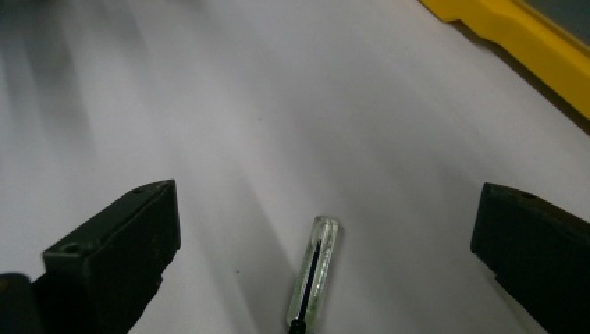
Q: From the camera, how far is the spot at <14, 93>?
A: 17.0 centimetres
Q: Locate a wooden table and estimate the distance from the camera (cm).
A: wooden table not found
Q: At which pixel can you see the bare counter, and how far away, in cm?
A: <278, 105>, 15.4 centimetres
